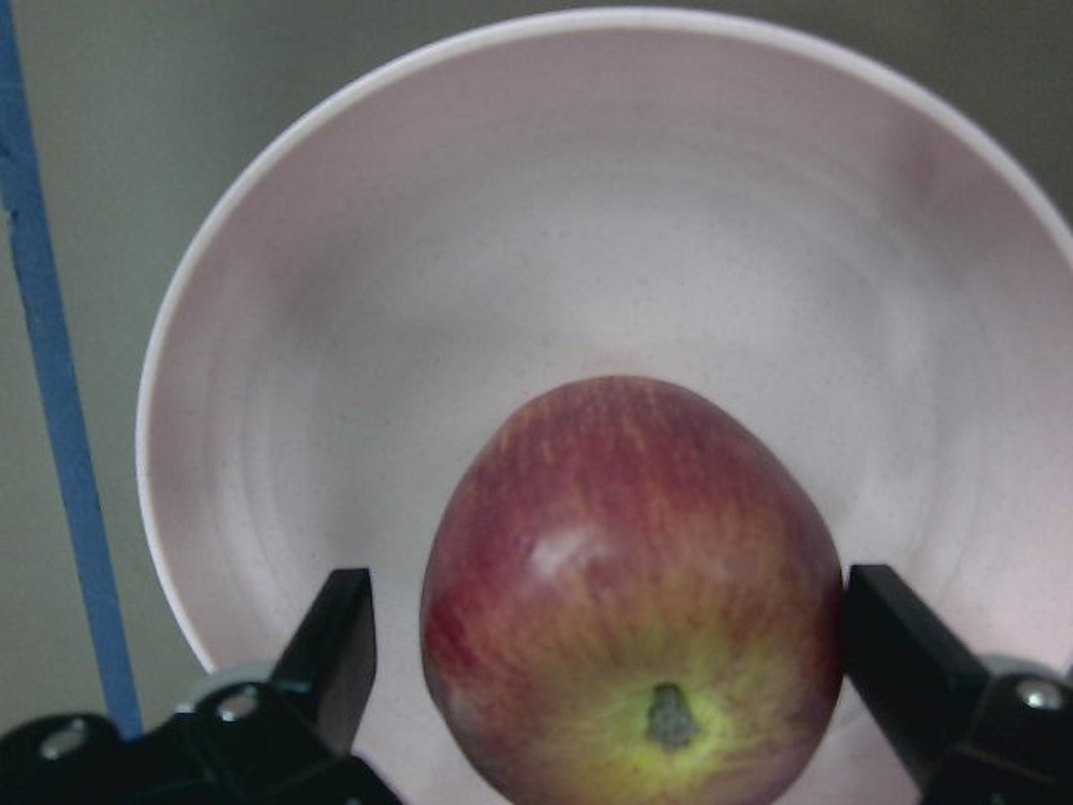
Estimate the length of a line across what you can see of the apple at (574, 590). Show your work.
True size ≈ 6.9 cm
Opposite edges: (423, 590), (842, 590)
Size in the image = 842 − 423 = 419 px
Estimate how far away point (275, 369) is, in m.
0.168
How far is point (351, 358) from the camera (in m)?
0.171
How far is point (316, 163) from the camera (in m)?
0.139
